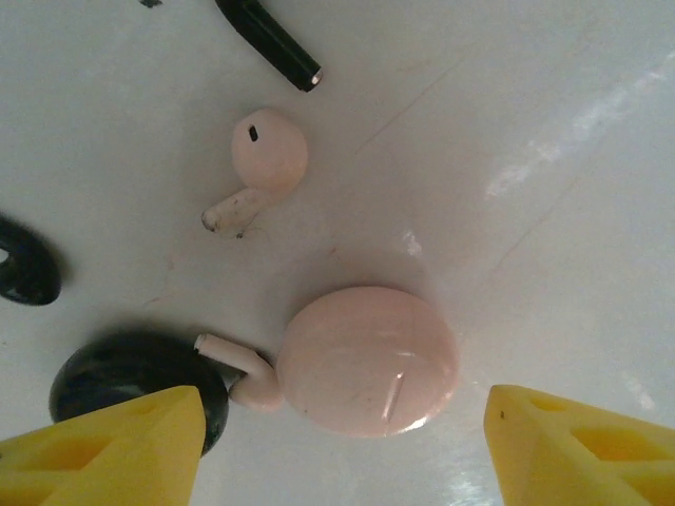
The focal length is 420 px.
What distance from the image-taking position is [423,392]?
11.0cm

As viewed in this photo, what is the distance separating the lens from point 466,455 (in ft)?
0.529

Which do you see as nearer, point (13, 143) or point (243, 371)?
point (13, 143)

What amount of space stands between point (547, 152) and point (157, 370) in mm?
112

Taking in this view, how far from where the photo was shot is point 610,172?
0.096 m

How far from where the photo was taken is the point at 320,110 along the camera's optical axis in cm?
8.7

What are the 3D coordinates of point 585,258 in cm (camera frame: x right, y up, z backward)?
(6.6, -0.2, -10.9)

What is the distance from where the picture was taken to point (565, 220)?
0.338 feet

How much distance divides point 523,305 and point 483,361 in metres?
0.024

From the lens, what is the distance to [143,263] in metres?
0.108

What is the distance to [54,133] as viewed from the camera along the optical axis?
0.089 m

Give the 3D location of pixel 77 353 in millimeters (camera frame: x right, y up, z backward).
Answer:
(-72, -28, -113)

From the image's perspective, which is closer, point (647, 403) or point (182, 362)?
point (182, 362)

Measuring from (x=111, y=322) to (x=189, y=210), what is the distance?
0.153ft

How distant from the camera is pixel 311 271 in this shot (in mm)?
110

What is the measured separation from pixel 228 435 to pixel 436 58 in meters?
0.140

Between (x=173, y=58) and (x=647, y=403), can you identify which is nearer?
(x=173, y=58)

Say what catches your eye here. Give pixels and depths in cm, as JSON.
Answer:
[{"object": "pink case", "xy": [370, 359], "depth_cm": 10.5}, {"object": "table", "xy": [550, 191], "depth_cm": 9.8}, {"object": "pink earbud", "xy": [265, 158], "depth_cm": 8.4}, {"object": "black disc", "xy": [116, 381], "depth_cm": 10.8}]
